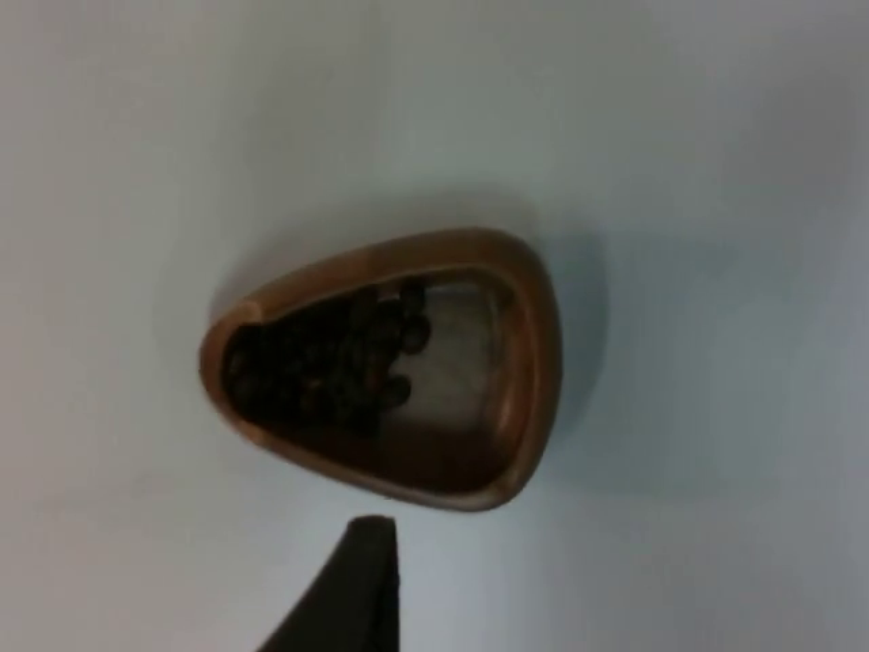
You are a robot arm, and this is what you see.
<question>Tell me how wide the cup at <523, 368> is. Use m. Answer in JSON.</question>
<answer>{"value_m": 0.068}</answer>
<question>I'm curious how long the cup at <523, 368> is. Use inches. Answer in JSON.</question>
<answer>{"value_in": 3.8}</answer>
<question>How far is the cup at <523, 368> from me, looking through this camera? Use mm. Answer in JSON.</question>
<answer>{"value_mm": 220}</answer>
